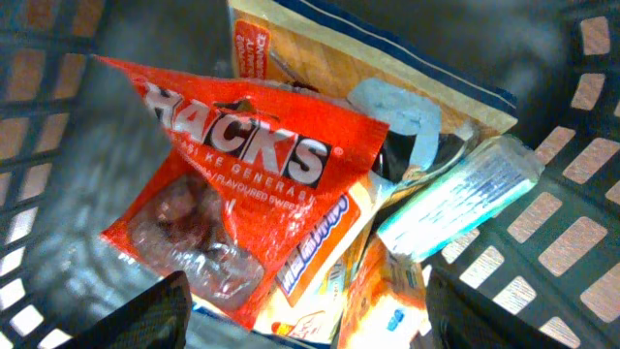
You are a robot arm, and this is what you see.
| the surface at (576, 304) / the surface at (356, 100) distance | 4.3 inches |
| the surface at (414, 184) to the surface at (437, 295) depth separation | 2.3 inches |
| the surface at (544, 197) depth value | 5.7 inches |
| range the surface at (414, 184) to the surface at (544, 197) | 2.4 inches |
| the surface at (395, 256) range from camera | 6.5 inches |
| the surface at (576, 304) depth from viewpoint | 4.5 inches |
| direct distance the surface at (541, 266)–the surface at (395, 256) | 2.5 inches |
